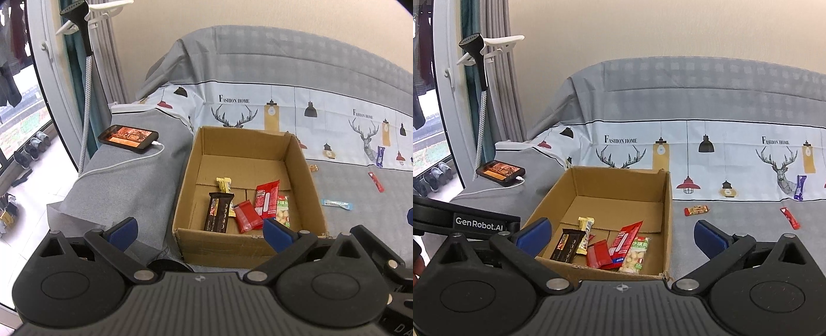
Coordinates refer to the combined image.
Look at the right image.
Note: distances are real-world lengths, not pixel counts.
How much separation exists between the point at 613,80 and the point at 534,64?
528mm

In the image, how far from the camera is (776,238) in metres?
0.45

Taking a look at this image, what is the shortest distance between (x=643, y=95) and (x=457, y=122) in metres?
1.01

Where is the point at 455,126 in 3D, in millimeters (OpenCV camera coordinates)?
(-915, -230, 964)

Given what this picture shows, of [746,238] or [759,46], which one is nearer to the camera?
[746,238]

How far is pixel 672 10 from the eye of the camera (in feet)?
2.54

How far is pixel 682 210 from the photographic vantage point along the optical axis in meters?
0.62

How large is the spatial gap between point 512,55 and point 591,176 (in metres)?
0.93

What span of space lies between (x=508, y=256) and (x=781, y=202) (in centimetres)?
75.8

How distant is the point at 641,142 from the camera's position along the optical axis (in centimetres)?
81.1

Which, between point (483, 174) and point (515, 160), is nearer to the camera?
point (483, 174)

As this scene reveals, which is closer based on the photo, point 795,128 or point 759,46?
point 795,128

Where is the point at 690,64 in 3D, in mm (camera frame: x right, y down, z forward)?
(269, -396, 752)

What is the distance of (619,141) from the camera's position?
0.83 meters

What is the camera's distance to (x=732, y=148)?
28.12 inches

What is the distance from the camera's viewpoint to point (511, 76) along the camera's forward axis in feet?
3.42

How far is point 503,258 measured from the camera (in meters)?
0.07

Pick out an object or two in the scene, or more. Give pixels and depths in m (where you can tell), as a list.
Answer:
- red stick (790,217): 0.495 m
- box (666,224)
- orange bar (696,210): 0.603 m
- purple wrapper (799,188): 0.586 m
